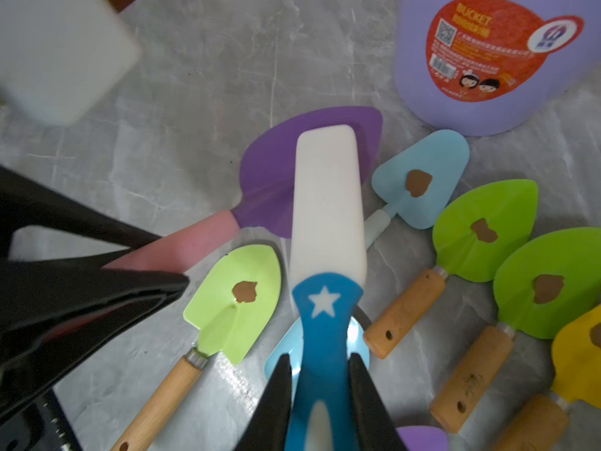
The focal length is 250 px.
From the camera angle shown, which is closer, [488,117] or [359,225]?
[359,225]

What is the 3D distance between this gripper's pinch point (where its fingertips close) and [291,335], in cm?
12.6

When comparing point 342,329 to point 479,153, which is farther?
point 479,153

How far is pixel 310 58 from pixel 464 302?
0.297 metres

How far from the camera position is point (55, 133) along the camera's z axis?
332 mm

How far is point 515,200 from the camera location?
21.5 centimetres

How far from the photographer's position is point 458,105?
0.208m

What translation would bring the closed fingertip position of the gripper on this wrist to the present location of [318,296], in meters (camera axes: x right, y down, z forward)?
(0.000, -0.025, 0.002)

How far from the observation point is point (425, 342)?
212 millimetres

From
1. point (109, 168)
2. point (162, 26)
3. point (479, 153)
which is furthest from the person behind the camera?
point (162, 26)

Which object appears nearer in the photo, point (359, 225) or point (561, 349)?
point (359, 225)

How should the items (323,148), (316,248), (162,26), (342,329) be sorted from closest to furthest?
(342,329), (316,248), (323,148), (162,26)

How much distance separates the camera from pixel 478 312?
211 millimetres

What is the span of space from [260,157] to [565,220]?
277 mm

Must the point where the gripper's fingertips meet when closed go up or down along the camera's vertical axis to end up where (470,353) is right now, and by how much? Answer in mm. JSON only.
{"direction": "down", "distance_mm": 43}

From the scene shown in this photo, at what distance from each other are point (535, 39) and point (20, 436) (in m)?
0.480

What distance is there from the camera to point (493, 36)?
0.148 meters

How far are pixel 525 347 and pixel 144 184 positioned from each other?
0.398 meters

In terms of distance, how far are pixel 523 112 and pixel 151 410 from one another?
0.388m

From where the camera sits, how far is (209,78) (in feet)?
1.045

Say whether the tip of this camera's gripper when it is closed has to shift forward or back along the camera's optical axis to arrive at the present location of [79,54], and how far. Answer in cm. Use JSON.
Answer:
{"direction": "back", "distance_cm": 4.1}

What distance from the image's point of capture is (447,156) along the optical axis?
0.230 metres

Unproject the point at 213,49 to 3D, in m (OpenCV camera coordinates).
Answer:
(-0.110, -0.210, 0.330)

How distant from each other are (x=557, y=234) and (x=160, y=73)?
456 mm

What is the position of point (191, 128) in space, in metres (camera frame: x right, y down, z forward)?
(-0.126, -0.105, 0.304)

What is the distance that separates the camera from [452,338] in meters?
0.209

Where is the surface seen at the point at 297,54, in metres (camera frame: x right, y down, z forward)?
(-0.002, -0.194, 0.308)
